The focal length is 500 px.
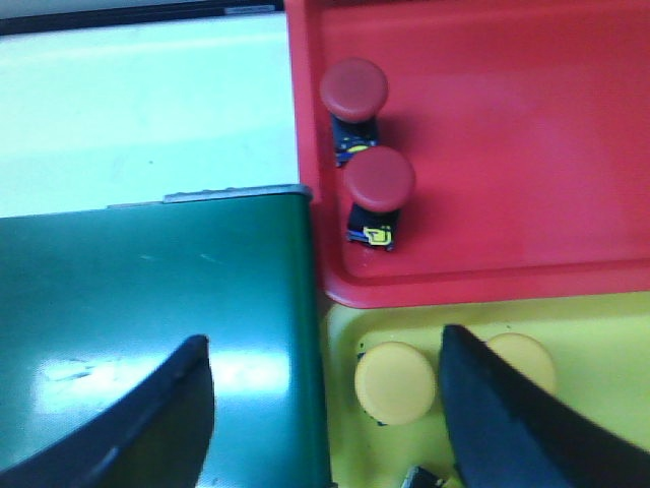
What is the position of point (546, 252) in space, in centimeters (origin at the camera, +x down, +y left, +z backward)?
(1.3, -14.5, -32.4)

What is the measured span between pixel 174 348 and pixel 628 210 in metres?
0.294

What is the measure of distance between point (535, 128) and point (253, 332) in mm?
241

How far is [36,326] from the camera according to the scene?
25.8 centimetres

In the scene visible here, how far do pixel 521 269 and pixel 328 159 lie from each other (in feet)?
0.469

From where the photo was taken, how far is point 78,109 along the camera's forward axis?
1.235 ft

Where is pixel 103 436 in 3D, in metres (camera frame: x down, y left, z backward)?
(0.030, 0.032, -0.074)

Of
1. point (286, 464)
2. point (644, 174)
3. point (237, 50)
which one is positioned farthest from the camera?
point (237, 50)

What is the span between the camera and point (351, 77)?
28.3 centimetres

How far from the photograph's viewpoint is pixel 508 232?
330mm

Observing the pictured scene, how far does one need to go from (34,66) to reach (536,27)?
1.251 feet

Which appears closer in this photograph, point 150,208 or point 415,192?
point 150,208

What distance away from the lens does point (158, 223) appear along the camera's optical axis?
27.1 cm

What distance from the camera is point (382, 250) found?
1.083 ft

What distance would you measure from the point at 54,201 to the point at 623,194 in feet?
1.276

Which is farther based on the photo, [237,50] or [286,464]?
[237,50]

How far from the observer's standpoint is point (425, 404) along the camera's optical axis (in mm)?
233

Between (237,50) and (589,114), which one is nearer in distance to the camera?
(589,114)

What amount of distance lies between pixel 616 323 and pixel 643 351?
21 millimetres

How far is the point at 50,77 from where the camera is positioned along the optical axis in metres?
0.385

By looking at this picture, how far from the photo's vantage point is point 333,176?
344 mm

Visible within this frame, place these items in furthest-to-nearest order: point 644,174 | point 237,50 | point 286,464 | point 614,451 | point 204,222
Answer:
point 237,50, point 644,174, point 204,222, point 286,464, point 614,451

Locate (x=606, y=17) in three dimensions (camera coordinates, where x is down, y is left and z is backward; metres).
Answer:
(-0.158, -0.210, -0.372)
